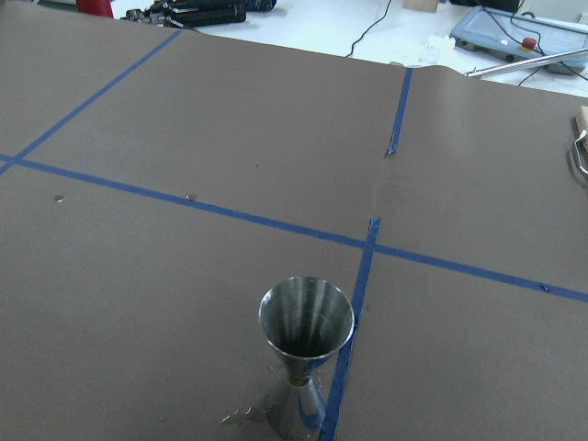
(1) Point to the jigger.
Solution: (305,361)
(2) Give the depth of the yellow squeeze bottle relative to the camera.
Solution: Not visible.
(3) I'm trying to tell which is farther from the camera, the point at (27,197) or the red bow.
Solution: Not visible.
